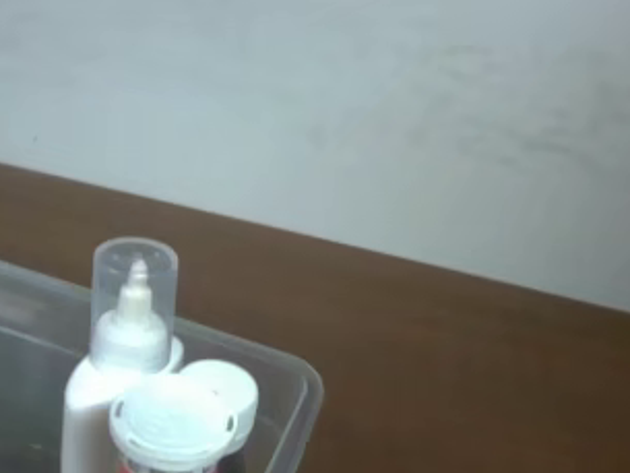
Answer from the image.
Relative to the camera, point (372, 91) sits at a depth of 58.8 centimeters.
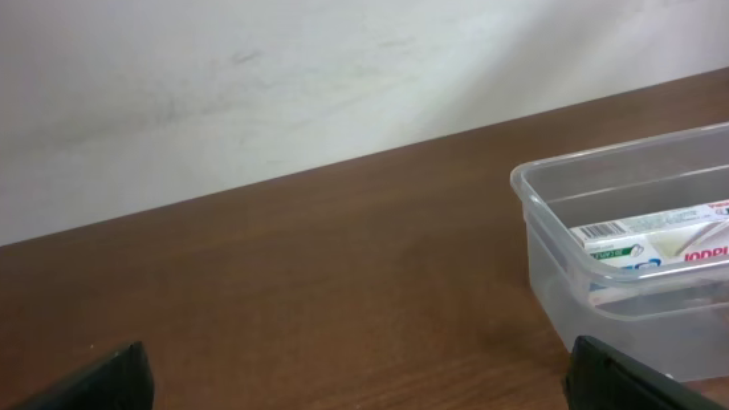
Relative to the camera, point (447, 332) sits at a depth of 31.6 centimeters.
